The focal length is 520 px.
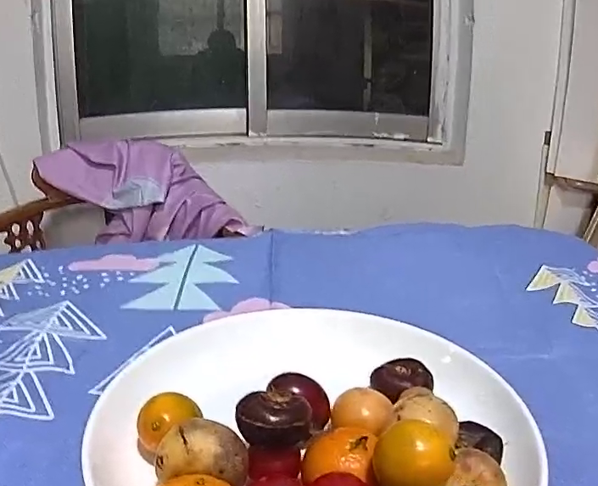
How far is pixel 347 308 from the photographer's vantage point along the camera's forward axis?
463 millimetres

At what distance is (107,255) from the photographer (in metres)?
0.56

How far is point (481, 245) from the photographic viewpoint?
0.64 meters

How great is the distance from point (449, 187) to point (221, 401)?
4.278 feet

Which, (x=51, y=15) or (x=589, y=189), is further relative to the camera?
(x=589, y=189)

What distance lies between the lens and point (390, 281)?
525 mm

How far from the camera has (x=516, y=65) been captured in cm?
139.4

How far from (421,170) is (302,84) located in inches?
16.45

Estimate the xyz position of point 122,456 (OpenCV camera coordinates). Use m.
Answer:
(-0.096, 0.115, 0.255)

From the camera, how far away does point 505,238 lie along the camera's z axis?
0.66 metres

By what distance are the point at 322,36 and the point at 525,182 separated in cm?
74.1

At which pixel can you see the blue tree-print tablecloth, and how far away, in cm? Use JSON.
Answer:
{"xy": [372, 271], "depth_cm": 54.2}

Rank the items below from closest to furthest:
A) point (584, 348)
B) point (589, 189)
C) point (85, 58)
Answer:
point (584, 348) < point (85, 58) < point (589, 189)

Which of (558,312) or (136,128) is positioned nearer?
(558,312)

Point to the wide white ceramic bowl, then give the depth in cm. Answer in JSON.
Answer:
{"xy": [516, 408], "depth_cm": 28.9}

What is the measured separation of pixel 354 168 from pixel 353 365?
1133mm

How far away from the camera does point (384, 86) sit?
1511 mm

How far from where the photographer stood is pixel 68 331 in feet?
1.35

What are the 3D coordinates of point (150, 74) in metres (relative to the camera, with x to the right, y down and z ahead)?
(-0.410, -0.506, 1.424)
